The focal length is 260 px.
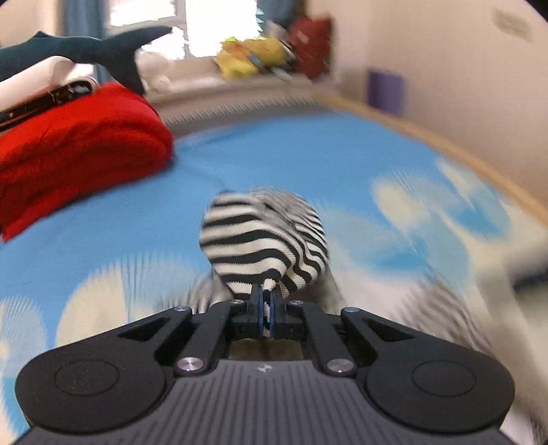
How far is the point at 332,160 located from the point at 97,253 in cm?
58.2

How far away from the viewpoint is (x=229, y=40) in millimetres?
1030

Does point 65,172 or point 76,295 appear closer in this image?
point 76,295

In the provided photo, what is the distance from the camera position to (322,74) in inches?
44.32

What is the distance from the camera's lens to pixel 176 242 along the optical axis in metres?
0.411

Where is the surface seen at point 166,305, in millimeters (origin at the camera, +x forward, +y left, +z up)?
(315, 138, -105)

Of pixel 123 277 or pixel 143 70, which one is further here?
pixel 143 70

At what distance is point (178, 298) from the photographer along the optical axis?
32.6 centimetres

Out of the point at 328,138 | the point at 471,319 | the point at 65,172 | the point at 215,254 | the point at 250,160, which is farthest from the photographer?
the point at 328,138

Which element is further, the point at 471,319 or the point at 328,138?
the point at 328,138

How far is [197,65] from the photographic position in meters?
1.368

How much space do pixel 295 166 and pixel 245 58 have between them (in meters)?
0.809

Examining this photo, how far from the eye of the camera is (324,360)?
6.1 centimetres

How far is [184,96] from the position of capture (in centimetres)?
92.5

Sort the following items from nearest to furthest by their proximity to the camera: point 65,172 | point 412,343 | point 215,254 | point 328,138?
point 412,343 → point 215,254 → point 65,172 → point 328,138

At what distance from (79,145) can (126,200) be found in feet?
0.571

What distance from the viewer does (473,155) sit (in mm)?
608

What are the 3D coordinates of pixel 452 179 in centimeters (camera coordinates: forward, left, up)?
(55.8, -50.7, 13.3)

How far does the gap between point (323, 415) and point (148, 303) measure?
0.334 meters

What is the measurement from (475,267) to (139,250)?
1.925 ft

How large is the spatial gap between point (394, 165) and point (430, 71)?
776mm

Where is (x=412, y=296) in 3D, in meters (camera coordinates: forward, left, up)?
(0.309, -0.203, -0.096)

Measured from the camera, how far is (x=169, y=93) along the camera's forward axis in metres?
0.891
